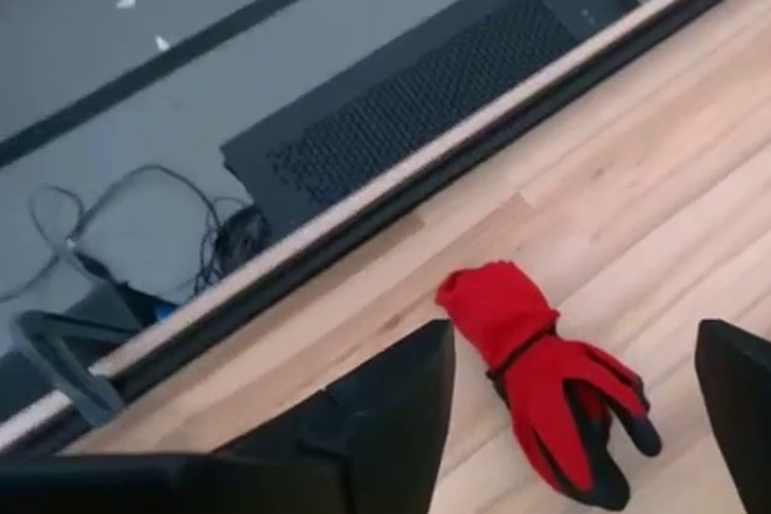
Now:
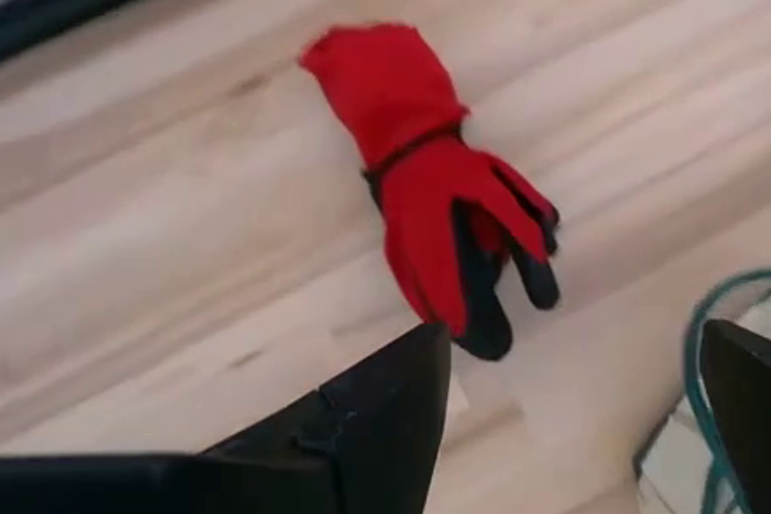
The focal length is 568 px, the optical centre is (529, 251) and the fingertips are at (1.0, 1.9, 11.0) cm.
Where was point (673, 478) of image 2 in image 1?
out of view
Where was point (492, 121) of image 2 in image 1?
[576, 317]
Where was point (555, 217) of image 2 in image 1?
[640, 382]
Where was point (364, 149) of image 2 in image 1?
[487, 356]
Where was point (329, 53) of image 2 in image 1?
[455, 290]
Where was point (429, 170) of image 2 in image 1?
[540, 362]
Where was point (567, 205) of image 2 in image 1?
[647, 370]
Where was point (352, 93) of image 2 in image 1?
[473, 316]
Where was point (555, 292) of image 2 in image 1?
[658, 440]
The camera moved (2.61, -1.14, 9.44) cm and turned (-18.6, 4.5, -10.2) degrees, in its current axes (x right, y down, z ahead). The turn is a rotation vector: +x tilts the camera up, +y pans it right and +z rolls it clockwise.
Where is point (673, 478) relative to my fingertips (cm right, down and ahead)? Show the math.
In image 1: out of view, so can't triangulate
Depth ≈ 31.0 cm
Right of the camera ≈ 8.0 cm
Down from the camera ≈ 12.5 cm
Offset = (right, down, depth) - fingertips = (8.0, 12.5, 31.0) - (1.0, 1.9, 11.0) = (7.0, 10.6, 20.0) cm
Would closing now pinch that exact spot? no
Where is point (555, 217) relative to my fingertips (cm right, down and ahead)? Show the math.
In image 1: (640, 382)
Lens distortion: small
Corrected for the turn = (640, 382) rotated by (18.6, -4.5, 10.2) degrees = (584, 209)
Shift in x = 584 - 555 = 29 px
Pixels from centre = 584 - 529 = 55 px
Depth = (focal length × move right - pixels from centre × move ahead) / shift = (568 × 2.61 - 55 × 9.44) / 29 = (1482.48 - 519.2) / 29 = 963.28 / 29 = 33.2 cm
Right of the camera = (x - centre x) × depth / focal length = (555 - 529) × 33.2 / 568 = 1.5 cm
Down from the camera = (y - centre y) × depth / focal length = (217 - 251) × 33.2 / 568 = -2.0 cm
Offset = (right, down, depth) - fingertips = (1.5, -2.0, 33.2) - (1.0, 1.9, 11.0) = (0.5, -3.9, 22.2) cm
Would closing now pinch that exact spot? no
